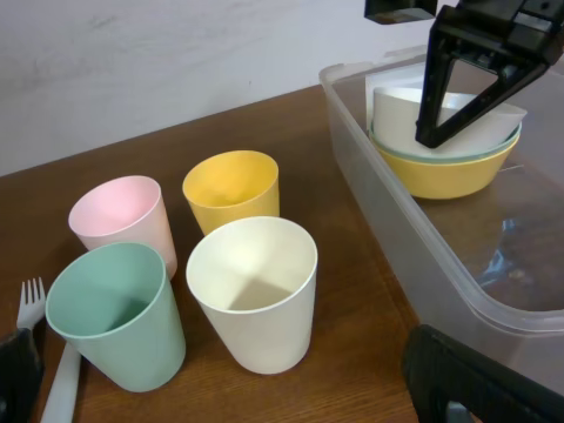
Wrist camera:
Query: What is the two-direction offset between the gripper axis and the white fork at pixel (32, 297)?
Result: left 18.6 cm, down 16.1 cm
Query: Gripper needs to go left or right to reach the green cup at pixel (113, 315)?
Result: left
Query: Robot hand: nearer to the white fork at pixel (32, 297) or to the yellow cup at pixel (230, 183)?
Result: the yellow cup
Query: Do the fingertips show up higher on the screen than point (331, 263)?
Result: no
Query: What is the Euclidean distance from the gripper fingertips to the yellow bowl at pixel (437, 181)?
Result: 29.8 cm
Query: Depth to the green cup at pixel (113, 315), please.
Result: 29.0 cm
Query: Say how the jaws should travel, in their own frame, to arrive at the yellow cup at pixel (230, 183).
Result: right 0.4 cm, down 5.3 cm, forward 24.2 cm
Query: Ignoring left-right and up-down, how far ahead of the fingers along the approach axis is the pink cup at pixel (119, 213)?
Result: 23.4 cm
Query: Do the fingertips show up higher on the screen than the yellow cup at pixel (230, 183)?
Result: no
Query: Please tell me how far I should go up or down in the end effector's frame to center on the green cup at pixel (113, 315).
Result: down 12.6 cm
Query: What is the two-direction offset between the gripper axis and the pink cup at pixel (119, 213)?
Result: left 9.6 cm, down 7.8 cm
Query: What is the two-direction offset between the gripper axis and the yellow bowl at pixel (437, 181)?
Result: right 18.0 cm, down 4.7 cm
